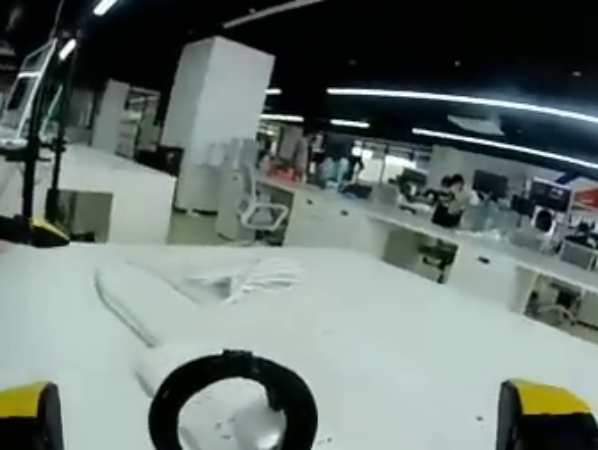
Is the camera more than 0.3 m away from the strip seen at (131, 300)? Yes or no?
yes
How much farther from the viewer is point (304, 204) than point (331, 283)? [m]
Around 2.48 m, I think.
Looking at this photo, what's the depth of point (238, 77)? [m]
Point (238, 77) sits about 4.89 m away.
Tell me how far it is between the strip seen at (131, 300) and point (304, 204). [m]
Approximately 2.82 m.
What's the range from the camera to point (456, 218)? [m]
Its depth is about 3.07 m.
